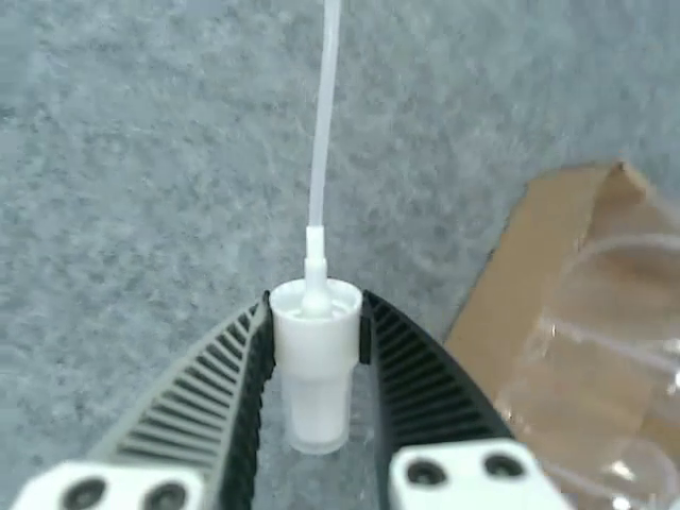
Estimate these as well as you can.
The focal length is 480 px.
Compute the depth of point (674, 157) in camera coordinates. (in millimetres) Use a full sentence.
Along the camera's viewing axis, point (674, 157) is 276 millimeters out.
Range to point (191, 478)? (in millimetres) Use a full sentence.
In camera coordinates, point (191, 478) has a depth of 73 millimeters.
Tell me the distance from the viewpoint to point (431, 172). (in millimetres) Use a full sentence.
The distance from the camera to point (431, 172) is 224 millimeters.
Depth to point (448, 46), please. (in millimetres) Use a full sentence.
In this image, the depth of point (448, 46) is roughly 224 millimeters.
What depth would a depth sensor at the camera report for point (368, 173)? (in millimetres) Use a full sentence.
The range from the camera to point (368, 173) is 215 millimeters.
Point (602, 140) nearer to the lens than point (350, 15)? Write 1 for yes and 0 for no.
0
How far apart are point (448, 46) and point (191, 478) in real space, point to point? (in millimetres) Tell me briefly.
Straight-line distance, point (448, 46) to point (191, 478): 213 millimeters.
